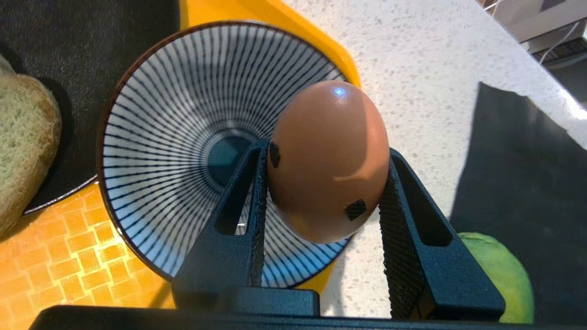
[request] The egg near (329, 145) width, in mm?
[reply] Somewhere near 40 millimetres.
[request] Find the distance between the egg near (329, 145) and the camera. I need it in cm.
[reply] It's roughly 9.0 centimetres from the lens.
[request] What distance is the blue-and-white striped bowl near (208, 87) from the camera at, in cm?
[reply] Somewhere near 14.2 centimetres.
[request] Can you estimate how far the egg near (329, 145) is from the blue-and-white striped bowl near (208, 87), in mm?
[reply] Estimated: 80 millimetres.
